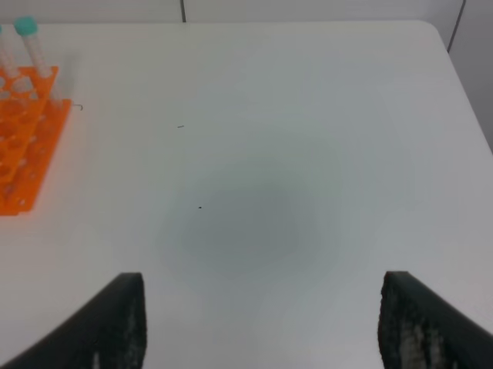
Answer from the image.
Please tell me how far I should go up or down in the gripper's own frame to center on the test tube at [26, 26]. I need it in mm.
up: 45 mm
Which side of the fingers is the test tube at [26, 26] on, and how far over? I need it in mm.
left: 215 mm
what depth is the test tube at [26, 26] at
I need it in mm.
453 mm
